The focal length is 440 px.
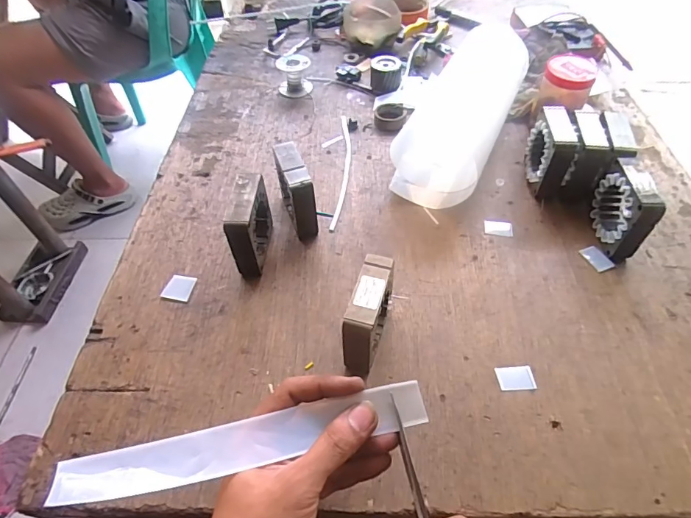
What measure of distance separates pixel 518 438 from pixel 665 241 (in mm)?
282

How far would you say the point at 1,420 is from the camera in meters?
1.048

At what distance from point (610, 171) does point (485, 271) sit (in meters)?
0.168

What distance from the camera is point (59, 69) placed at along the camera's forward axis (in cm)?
111.5

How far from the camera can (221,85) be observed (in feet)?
2.197

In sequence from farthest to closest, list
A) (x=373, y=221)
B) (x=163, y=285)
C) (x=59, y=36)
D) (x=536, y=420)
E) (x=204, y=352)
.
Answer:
(x=59, y=36)
(x=373, y=221)
(x=163, y=285)
(x=204, y=352)
(x=536, y=420)

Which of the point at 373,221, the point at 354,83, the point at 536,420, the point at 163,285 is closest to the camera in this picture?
the point at 536,420

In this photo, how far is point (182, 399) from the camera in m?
0.366

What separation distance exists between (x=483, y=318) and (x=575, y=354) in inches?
3.16

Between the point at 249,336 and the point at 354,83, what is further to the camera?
the point at 354,83

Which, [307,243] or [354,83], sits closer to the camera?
[307,243]

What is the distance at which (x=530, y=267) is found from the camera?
17.12 inches

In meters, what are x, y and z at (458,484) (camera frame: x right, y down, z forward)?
(0.082, 0.164, 0.316)

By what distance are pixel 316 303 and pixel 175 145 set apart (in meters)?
0.315

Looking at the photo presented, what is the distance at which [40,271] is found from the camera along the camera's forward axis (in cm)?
124.1

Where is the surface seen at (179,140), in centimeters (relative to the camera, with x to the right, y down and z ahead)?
(-21.9, -15.6, 57.9)

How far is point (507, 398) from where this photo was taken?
0.353 meters

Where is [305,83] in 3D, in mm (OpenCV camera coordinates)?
(-61, -268, 666)

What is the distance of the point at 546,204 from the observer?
1.617 feet

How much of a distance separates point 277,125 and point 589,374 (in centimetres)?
47.3

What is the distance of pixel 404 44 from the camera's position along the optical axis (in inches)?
28.80

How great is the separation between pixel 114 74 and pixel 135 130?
0.552 m

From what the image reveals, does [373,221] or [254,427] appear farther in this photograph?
[373,221]
